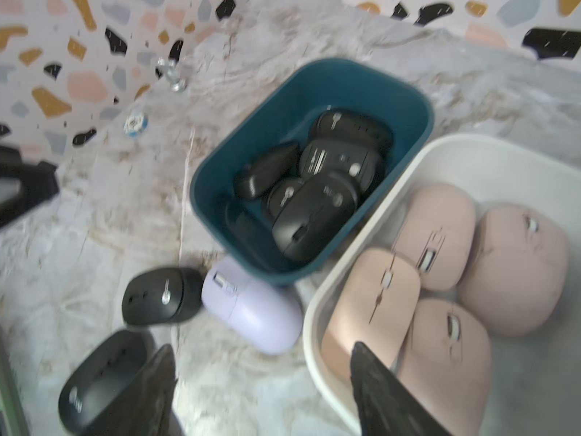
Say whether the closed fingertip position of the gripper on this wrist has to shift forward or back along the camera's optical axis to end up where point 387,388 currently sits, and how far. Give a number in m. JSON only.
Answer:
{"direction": "back", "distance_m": 0.021}

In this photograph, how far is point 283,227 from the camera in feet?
0.775

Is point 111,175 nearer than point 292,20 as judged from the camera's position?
Yes

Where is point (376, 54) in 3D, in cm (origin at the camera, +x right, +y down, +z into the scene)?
(12.7, -23.1, 38.5)

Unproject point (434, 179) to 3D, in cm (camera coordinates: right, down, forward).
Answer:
(14.6, -3.7, 26.9)

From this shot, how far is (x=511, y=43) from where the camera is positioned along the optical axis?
1.226ft

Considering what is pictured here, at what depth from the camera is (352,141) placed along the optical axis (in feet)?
0.953

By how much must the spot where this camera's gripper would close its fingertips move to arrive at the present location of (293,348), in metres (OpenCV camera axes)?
(0.012, 0.069, 0.147)

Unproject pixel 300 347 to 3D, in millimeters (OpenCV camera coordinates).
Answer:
(9, 117, 241)

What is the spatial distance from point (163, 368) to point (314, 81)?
12.58 inches

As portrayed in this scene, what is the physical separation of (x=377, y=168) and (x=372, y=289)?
0.374 feet

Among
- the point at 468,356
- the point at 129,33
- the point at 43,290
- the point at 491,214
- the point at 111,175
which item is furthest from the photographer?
the point at 129,33

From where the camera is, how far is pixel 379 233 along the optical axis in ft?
0.838

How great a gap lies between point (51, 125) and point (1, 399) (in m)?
0.393

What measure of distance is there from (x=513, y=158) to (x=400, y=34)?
27.0 centimetres

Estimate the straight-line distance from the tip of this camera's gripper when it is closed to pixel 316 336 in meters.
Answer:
0.115

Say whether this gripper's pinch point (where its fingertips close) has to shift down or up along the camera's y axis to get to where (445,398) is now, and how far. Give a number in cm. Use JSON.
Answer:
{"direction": "down", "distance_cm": 7.0}

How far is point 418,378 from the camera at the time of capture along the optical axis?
19.7 centimetres

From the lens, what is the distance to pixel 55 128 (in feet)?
1.301

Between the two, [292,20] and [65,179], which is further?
[292,20]

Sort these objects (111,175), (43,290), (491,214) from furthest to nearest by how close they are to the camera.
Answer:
(111,175) > (43,290) > (491,214)

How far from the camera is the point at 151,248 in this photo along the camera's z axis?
0.982 feet

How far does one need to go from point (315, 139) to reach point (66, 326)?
0.369 meters

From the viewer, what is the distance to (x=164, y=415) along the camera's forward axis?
80 mm

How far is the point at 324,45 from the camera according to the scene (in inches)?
16.06

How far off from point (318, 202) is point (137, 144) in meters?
0.326
